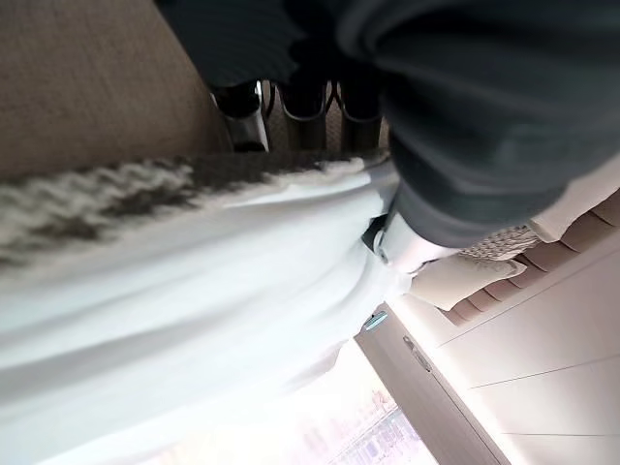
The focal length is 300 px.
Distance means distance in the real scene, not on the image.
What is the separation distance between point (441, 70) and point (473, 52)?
1.1 centimetres

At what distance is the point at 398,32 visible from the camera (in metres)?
0.106

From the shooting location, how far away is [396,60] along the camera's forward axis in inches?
4.39

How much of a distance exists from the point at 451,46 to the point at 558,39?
0.093ft

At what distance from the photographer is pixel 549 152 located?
0.118 metres

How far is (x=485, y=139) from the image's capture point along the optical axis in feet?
0.388

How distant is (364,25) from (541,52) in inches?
2.26

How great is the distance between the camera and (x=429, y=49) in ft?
0.334

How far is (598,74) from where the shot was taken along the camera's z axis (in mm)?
88

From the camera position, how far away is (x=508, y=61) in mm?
92

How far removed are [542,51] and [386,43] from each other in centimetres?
5.0

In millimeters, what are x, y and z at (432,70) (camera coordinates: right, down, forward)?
(40, -62, 106)

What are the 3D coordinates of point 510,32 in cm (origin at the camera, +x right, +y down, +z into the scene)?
(5.6, -6.3, 8.8)

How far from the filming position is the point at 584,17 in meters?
0.081

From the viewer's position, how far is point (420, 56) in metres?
0.105

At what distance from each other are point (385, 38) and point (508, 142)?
60 mm

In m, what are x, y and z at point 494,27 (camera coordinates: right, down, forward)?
(0.052, -0.066, 0.089)
